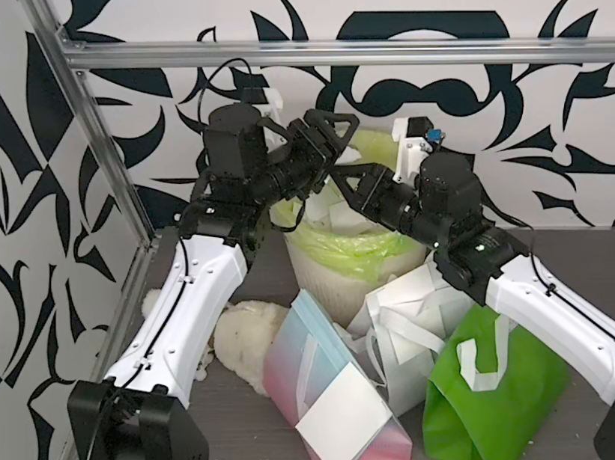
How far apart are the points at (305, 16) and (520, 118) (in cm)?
43.9
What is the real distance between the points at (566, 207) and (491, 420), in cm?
62.0
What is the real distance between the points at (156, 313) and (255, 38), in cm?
61.7
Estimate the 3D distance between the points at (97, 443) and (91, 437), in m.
0.008
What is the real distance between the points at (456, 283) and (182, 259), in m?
0.295
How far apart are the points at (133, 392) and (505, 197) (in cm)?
93.1
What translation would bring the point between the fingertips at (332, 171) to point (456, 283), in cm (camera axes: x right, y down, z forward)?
15.5, 15.4, -12.7
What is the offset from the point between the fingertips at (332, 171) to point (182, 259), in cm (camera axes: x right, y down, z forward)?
-12.8, 13.0, -20.8
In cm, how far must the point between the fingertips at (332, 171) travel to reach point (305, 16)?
33.2
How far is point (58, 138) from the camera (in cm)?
99.5
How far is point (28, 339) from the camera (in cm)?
89.2
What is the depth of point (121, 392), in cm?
48.0
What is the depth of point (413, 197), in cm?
69.9
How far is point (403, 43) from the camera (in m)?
0.968
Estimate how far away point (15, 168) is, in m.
0.864
